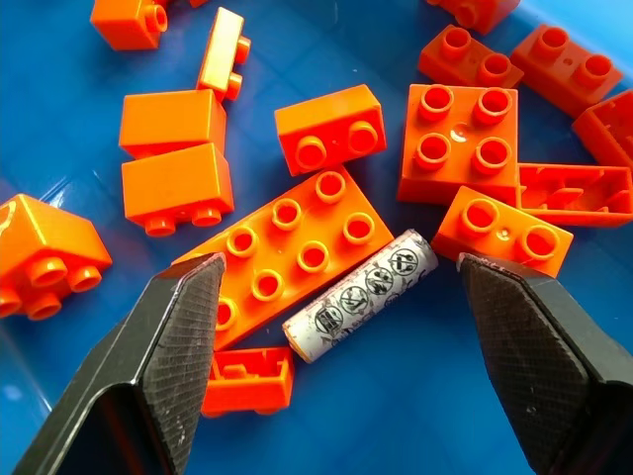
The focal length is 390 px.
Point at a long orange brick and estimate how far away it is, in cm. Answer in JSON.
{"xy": [287, 255], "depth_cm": 11.6}
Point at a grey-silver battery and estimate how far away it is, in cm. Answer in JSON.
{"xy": [360, 295], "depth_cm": 10.8}
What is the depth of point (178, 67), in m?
0.148
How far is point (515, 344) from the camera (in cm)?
7.5
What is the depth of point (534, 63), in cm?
12.4
